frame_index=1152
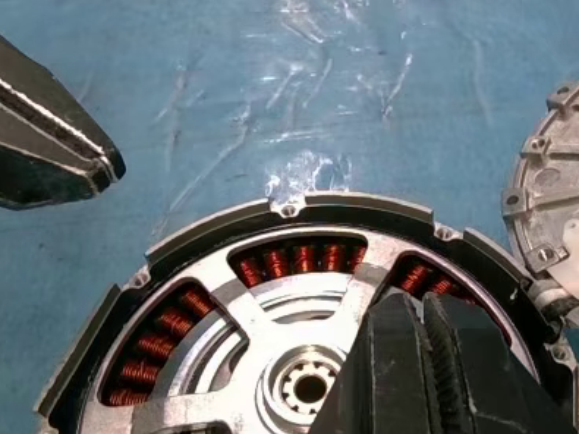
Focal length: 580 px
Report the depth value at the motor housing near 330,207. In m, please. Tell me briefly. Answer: 0.130 meters or so.
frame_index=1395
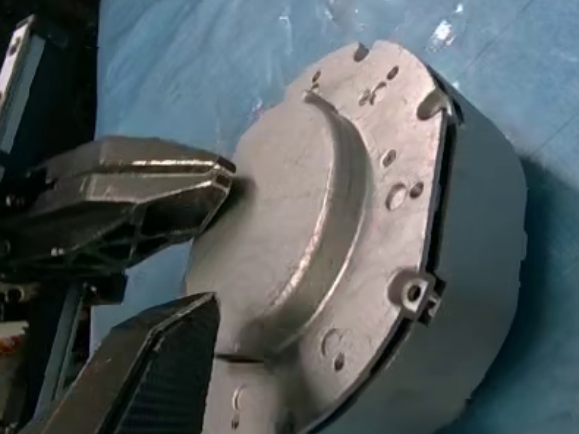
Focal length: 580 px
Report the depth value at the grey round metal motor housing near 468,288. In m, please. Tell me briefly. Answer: Around 0.096 meters.
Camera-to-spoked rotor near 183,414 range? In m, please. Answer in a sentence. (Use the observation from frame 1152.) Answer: Its depth is about 0.104 meters.
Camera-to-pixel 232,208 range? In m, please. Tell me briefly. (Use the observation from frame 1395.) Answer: Depth: 0.133 meters.
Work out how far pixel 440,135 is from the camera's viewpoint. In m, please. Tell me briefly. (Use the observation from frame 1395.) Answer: Estimated at 0.098 meters.
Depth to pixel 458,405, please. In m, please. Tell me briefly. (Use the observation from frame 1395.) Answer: About 0.104 meters.
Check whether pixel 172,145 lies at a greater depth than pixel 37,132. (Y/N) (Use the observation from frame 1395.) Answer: N
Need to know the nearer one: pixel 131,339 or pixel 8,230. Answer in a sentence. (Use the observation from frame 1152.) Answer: Pretty sure it's pixel 131,339.
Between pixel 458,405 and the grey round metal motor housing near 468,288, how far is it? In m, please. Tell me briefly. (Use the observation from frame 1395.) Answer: About 0.025 meters.
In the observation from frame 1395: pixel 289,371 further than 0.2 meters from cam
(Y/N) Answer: N
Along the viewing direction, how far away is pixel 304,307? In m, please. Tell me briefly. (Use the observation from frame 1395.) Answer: 0.106 meters, roughly.
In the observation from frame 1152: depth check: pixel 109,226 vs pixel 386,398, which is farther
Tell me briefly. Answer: Pixel 109,226, by depth.
